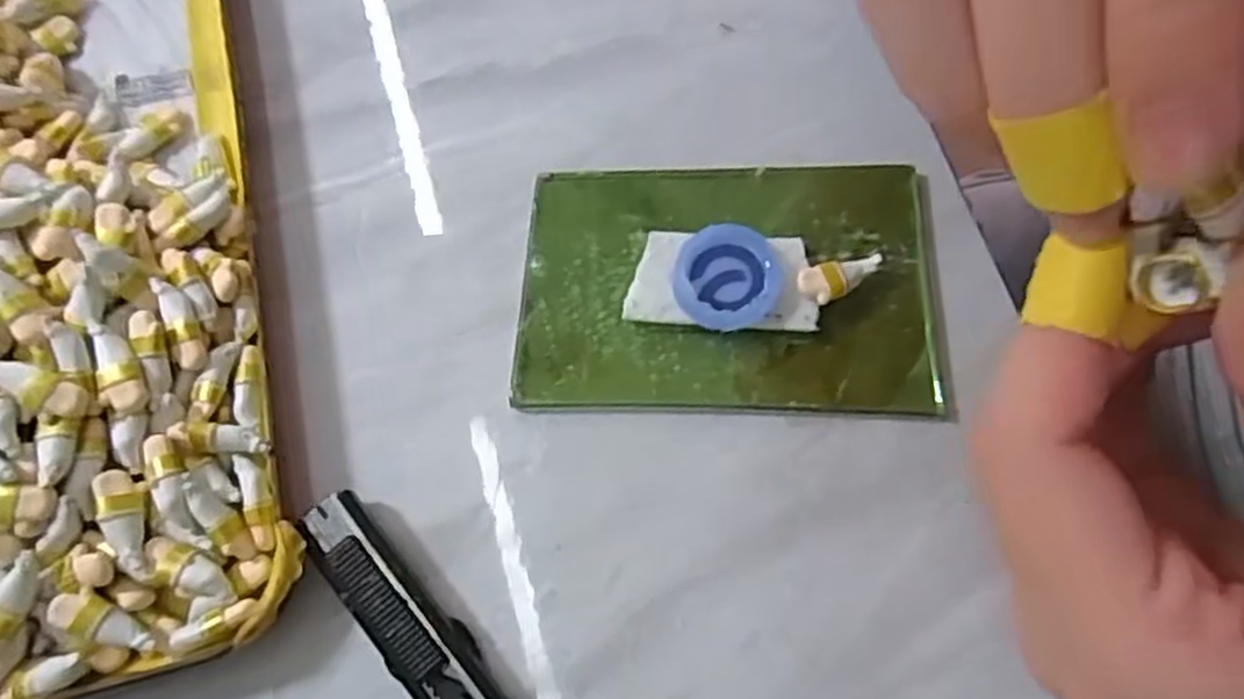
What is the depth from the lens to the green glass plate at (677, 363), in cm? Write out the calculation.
Opposite edges: (520, 292), (940, 292)
Actual size across the view ≈ 10.6 cm
Size in pixels = 940 - 520 = 420 px
Focal length ≈ 820 px
Depth = focal length * actual size / size in pixels = 820 * 10.6 / 420 = 20.7 cm
